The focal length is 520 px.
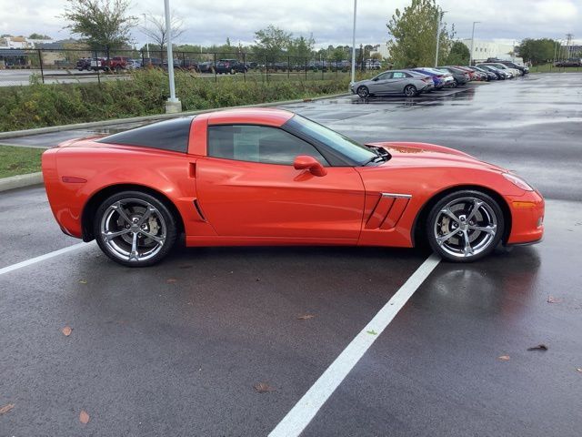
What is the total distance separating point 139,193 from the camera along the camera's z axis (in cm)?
476

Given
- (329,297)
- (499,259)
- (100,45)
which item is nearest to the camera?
(329,297)

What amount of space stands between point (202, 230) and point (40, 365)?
1.89 meters

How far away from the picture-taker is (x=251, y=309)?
13.2 ft

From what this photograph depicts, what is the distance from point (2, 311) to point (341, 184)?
9.65ft

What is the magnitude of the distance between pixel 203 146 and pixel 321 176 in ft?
3.78

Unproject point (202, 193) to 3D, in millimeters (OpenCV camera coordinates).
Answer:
(-803, -226, 4707)

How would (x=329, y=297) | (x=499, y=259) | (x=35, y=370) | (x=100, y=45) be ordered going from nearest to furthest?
1. (x=35, y=370)
2. (x=329, y=297)
3. (x=499, y=259)
4. (x=100, y=45)

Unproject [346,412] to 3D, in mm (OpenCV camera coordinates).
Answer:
(298, 1033, 2766)

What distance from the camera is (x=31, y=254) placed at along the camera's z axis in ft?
17.3

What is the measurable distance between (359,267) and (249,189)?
1.24 meters

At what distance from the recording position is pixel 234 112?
5172 millimetres

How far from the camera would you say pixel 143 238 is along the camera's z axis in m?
4.96

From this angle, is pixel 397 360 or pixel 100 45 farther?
pixel 100 45

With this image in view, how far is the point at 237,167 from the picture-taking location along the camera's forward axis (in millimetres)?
4727

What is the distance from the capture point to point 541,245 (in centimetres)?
533

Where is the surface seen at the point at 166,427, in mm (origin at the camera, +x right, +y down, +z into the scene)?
(-641, 1078, 2686)

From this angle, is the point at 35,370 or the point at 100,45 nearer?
the point at 35,370

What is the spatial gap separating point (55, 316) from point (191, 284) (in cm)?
109

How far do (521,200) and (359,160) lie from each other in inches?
58.3

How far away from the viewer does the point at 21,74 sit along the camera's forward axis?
3384cm

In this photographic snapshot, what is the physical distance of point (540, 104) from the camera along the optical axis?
2369 cm

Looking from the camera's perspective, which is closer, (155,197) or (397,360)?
(397,360)
